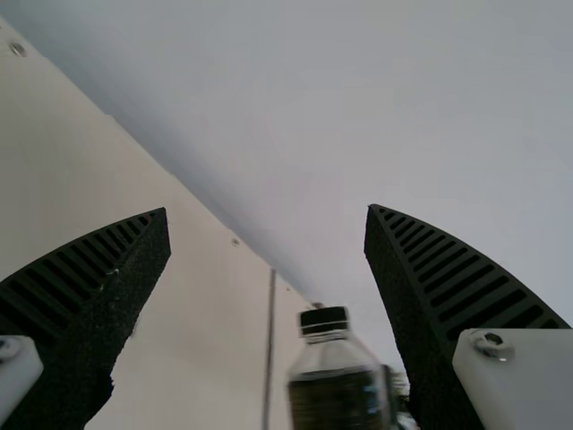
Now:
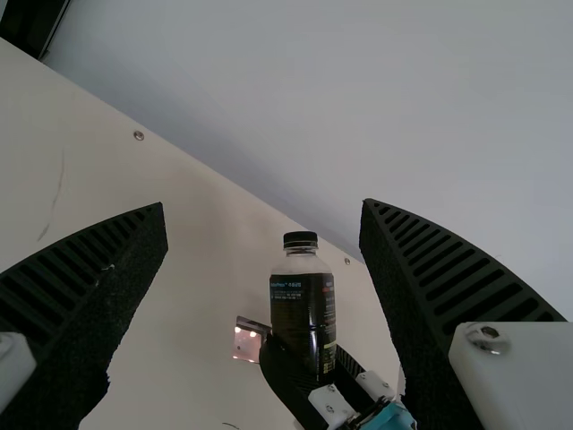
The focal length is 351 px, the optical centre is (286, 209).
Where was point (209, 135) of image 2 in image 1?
[113, 73]
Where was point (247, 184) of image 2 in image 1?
[146, 139]
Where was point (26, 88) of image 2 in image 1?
out of view
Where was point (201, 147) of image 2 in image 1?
[101, 83]
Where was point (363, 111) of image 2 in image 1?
[283, 95]
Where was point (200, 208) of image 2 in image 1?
[84, 150]
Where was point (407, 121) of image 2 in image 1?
[322, 117]
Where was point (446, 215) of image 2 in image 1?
[335, 214]
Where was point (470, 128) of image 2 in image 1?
[373, 139]
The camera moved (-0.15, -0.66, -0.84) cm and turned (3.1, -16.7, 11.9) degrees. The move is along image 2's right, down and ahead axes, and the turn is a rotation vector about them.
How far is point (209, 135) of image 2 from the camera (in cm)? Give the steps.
Match in image 1: (113, 73)
Lens distortion: small
Without the rotation = (113, 73) rotated by (-3.1, 16.7, -11.9) degrees = (209, 131)
Parallax in y = 131 - 135 = -4 px, too small to triangulate
Depth by eye ~ 51.8 cm
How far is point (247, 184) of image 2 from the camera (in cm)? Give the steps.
Match in image 1: (146, 139)
Lens distortion: small
Without the rotation = (146, 139) rotated by (-3.1, 16.7, -11.9) degrees = (247, 181)
Parallax in y = 181 - 184 = -3 px, too small to triangulate
Depth by eye ~ 59.6 cm
